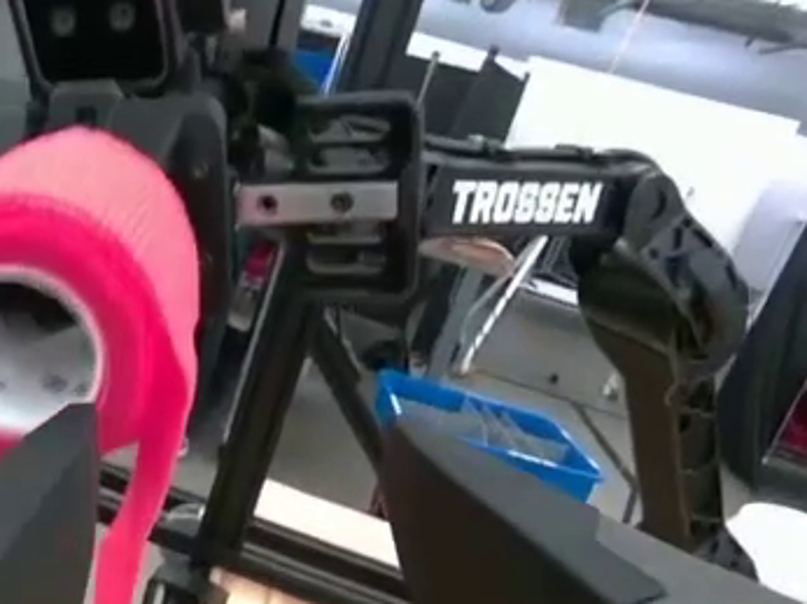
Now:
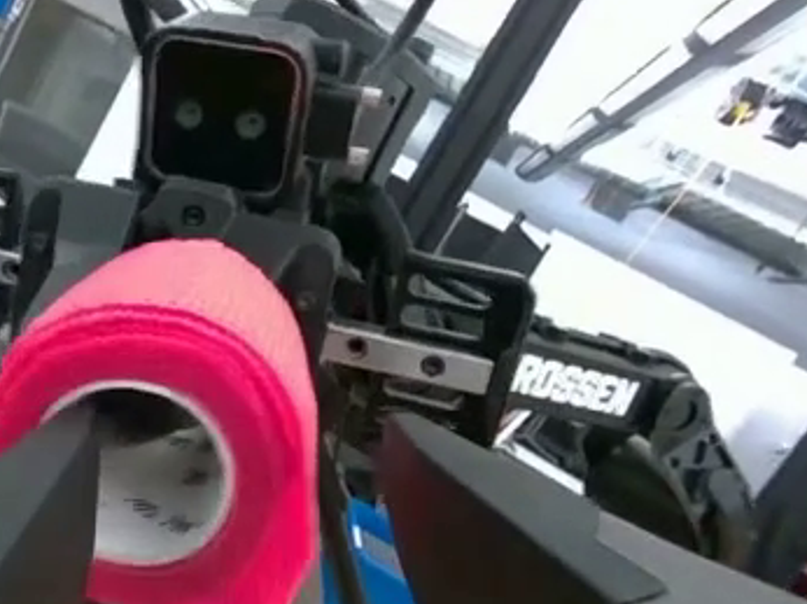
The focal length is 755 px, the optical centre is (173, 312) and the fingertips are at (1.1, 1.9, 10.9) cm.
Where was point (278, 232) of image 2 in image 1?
[159, 109]
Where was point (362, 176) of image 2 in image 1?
[267, 42]
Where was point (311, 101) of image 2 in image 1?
out of view
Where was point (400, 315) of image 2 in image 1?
[314, 165]
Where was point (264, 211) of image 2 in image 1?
[154, 95]
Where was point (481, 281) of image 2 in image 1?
[374, 109]
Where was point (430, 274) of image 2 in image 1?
[333, 117]
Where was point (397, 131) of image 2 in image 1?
out of view
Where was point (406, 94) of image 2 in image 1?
out of view
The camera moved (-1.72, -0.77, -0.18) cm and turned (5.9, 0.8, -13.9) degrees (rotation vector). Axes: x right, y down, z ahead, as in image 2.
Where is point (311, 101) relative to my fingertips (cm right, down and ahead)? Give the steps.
In image 1: out of view, so can't triangulate
Depth by eye ≈ 21.6 cm
Right of the camera = (x - centre x) * depth / focal length = (311 - 173) * 21.6 / 755 = 3.9 cm
Down from the camera = (y - centre y) * depth / focal length = (101 - 312) * 21.6 / 755 = -6.0 cm
From the fingertips = (right, down, depth) - fingertips = (3.9, -6.0, 21.6) - (1.1, 1.9, 10.9) = (2.8, -7.9, 10.7) cm
Is that point where the fingertips would close? no
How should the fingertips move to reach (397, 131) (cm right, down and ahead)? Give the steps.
In image 1: out of view, so can't triangulate
Depth by eye ≈ 29.5 cm
Right of the camera = (x - centre x) * depth / focal length = (397 - 173) * 29.5 / 755 = 8.8 cm
Down from the camera = (y - centre y) * depth / focal length = (131 - 312) * 29.5 / 755 = -7.1 cm
From the fingertips = (right, down, depth) - fingertips = (8.8, -7.1, 29.5) - (1.1, 1.9, 10.9) = (7.7, -9.0, 18.6) cm
Is that point where the fingertips would close? no
